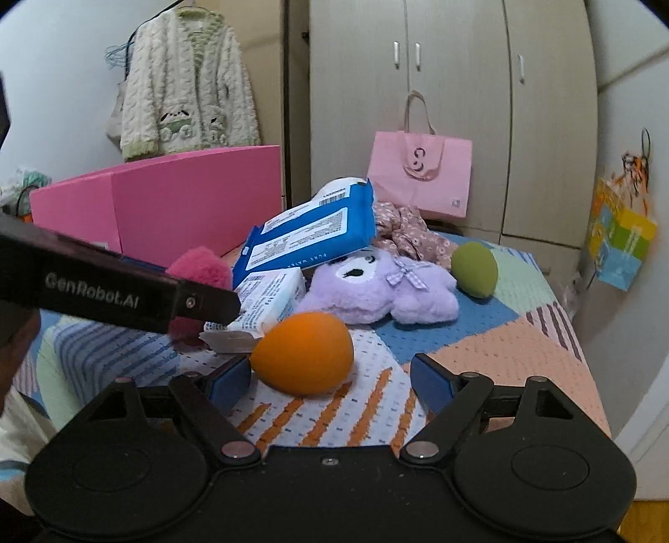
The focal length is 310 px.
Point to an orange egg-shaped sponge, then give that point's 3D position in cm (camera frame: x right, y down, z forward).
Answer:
(303, 352), at (-1.2, 2.8, 13.8)

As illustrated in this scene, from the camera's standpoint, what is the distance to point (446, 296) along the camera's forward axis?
193 mm

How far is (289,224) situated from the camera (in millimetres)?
253

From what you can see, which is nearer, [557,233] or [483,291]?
[483,291]

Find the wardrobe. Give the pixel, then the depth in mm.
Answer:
(450,83), 791 mm

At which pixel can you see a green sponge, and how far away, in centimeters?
[473, 269], 22.9 centimeters

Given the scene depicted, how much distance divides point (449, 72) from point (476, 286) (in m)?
0.94

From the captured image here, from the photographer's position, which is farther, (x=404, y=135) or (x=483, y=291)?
(x=404, y=135)

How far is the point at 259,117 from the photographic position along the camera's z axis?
1158 millimetres

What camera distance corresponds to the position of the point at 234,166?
0.31 metres

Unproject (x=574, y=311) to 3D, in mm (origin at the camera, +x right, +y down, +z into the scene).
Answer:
(843, 76, 825)

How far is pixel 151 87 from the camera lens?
72.8cm

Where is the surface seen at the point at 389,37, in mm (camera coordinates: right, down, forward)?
(201, -848, 780)

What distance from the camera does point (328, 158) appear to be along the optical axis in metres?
1.04

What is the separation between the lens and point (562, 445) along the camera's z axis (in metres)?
0.05

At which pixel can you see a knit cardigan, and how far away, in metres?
(189,83), 0.827 metres

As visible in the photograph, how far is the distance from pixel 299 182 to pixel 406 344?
1.10 m

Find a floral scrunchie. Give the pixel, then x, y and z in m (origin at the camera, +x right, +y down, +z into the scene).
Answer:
(406, 234), at (0.067, -0.047, 0.261)

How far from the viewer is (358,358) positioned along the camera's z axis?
174 millimetres

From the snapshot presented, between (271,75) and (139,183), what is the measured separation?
1.19m

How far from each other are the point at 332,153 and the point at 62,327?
101.6 centimetres

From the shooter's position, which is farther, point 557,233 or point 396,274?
point 557,233
